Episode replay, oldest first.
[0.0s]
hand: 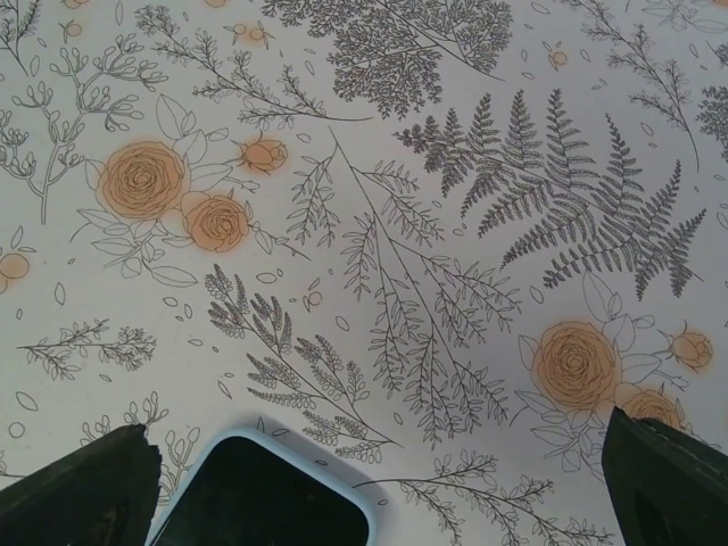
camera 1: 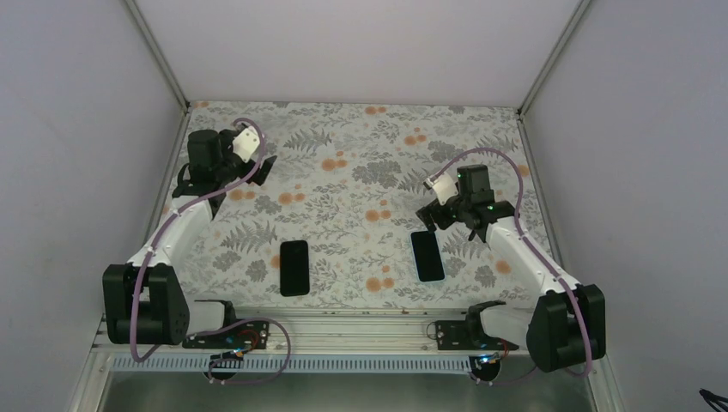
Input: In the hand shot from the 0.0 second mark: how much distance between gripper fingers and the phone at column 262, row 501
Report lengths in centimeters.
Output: 12.0
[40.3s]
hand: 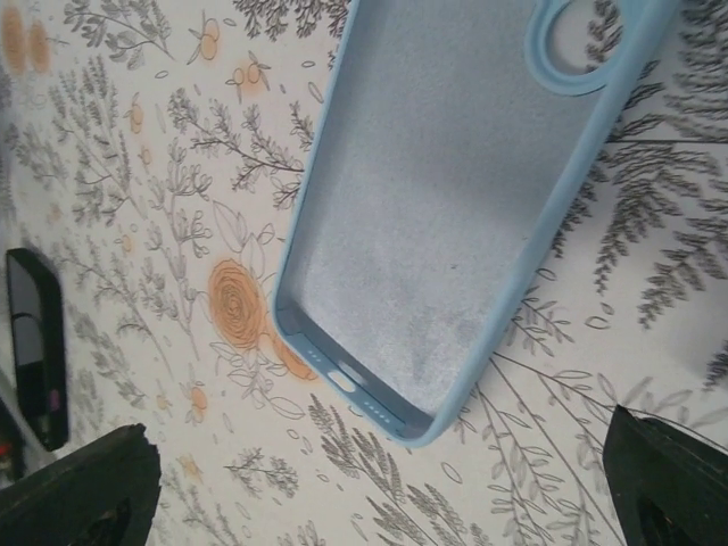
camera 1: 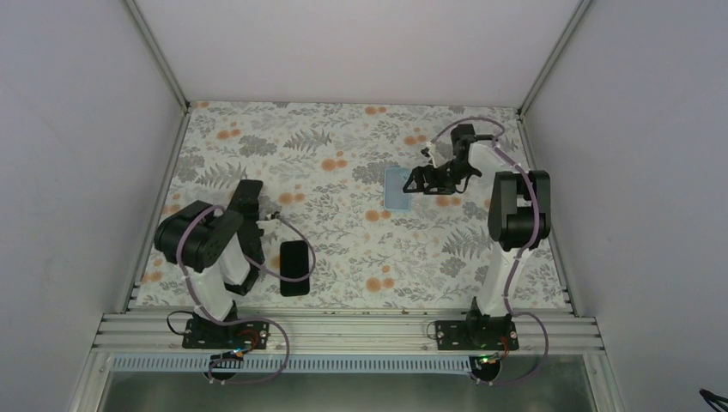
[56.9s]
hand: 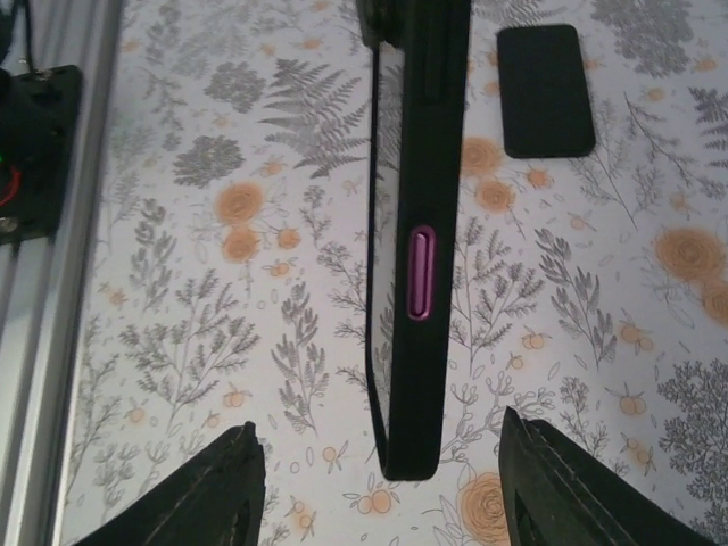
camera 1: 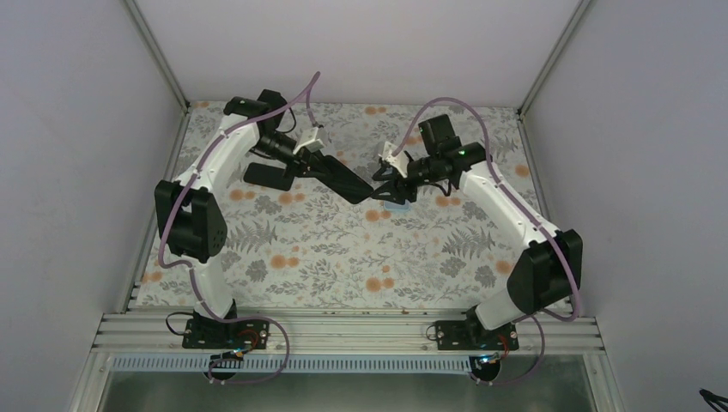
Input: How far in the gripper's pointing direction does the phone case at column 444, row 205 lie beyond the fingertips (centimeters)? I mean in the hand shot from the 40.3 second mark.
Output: 6.2
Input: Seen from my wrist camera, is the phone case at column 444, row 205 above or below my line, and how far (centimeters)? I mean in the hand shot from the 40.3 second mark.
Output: up by 3.1
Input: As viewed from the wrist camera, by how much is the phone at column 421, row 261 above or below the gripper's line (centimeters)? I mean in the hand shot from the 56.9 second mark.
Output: up by 3.3
